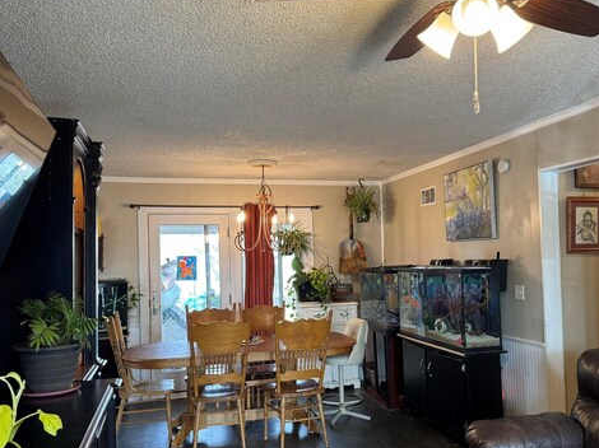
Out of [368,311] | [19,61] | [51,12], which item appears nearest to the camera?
[51,12]

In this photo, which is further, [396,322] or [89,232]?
[396,322]

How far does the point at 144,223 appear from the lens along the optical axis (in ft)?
19.7

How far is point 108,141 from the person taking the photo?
14.0 feet

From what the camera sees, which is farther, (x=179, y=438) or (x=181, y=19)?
(x=179, y=438)

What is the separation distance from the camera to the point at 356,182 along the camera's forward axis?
6.56 m

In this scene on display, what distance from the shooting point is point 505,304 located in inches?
163

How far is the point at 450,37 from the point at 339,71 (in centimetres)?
107

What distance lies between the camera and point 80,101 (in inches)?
128

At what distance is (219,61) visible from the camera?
2.61m

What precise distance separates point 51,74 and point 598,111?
128 inches

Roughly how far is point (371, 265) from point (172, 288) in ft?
8.00

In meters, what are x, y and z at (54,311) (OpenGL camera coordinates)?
(-0.99, -0.36, -2.15)

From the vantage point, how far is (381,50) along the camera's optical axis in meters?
2.45

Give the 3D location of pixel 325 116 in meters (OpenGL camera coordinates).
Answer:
(0.18, 0.74, -3.58)

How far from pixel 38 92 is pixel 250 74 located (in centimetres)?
126

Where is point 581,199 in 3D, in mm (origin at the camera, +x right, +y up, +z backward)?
(2155, 191, -3794)

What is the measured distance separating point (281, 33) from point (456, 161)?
3059 mm

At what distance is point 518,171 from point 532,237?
0.56 metres

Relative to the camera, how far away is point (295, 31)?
226 centimetres

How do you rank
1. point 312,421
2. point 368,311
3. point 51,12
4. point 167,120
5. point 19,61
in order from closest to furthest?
point 51,12 < point 19,61 < point 167,120 < point 312,421 < point 368,311

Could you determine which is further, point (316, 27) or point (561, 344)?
point (561, 344)

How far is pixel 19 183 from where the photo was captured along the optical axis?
1.88 metres
